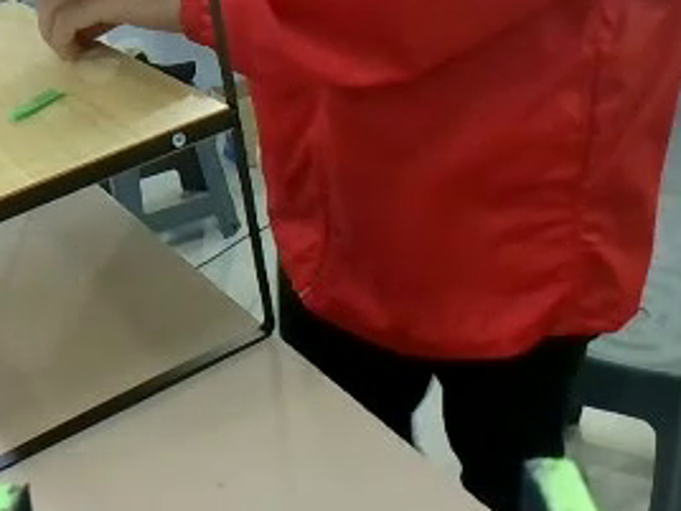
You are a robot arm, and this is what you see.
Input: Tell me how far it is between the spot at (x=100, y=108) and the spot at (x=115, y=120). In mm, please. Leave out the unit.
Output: 30
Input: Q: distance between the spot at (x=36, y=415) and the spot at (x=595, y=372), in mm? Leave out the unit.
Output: 842
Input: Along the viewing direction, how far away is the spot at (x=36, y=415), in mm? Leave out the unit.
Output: 543
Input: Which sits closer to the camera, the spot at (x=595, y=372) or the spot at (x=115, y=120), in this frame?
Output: spot at (x=115, y=120)
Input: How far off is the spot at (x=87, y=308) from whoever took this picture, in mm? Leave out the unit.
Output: 636
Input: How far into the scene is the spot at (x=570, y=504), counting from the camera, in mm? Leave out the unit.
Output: 124
